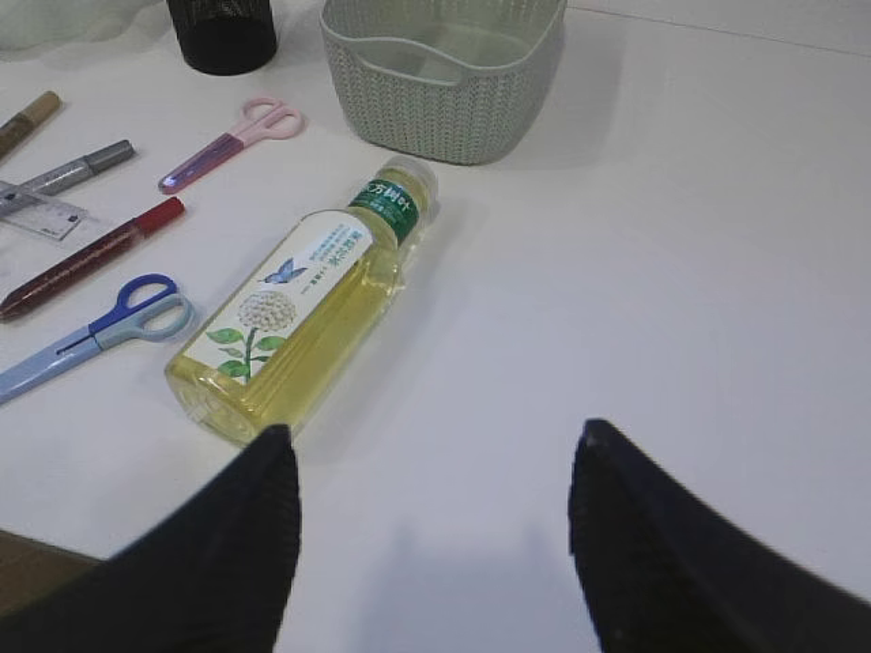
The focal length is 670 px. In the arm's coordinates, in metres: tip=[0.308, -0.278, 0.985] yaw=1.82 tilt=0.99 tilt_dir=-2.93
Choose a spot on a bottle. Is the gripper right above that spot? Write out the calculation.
Bottle: pixel (306, 308)
Going straight down, the gripper lands at: (397, 615)
Error right in the picture ≈ -0.049 m
Error up in the picture ≈ 0.135 m
Picture right, in the arm's axes = (cos(yaw), sin(yaw)) = (cos(1.82), sin(1.82)) = (-0.247, 0.969)
Picture up, in the arm's axes = (-sin(yaw), cos(yaw)) = (-0.969, -0.247)
Move = error right × picture right + error up × picture up = -0.049 × (-0.247, 0.969) + 0.135 × (-0.969, -0.247) = (-0.119, -0.081) m
Goal = tip + move = (0.308, -0.278) + (-0.119, -0.081) = (0.189, -0.359) m
Length of the move = √((-0.119)² + (-0.081)²) = 0.144 m
Lined up (within 0.02 m)? 0.144 ≥ 0.02, so no
